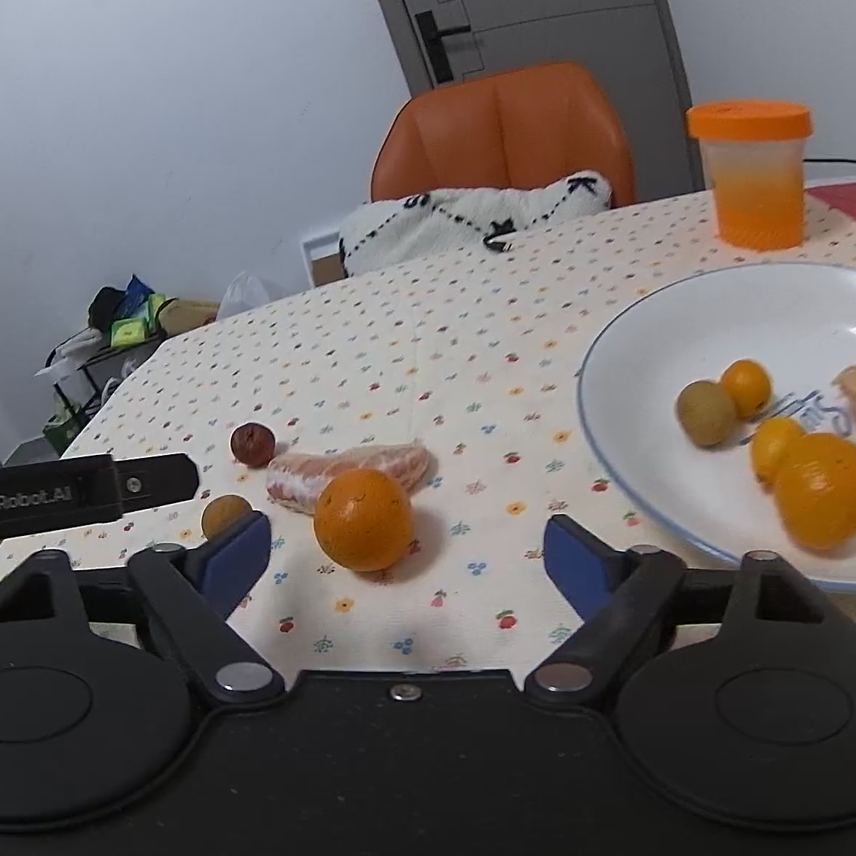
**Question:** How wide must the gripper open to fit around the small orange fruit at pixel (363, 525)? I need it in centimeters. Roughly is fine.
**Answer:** 4 cm.

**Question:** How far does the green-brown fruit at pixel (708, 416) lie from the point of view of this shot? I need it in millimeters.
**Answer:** 190 mm.

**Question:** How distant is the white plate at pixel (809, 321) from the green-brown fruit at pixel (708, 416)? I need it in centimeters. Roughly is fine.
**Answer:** 10 cm.

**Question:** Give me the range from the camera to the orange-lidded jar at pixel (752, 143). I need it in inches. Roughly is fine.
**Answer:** 12 in.

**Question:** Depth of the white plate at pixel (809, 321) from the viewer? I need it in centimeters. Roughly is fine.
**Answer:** 22 cm.

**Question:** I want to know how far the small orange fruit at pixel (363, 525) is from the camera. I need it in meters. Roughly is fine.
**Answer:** 0.19 m.

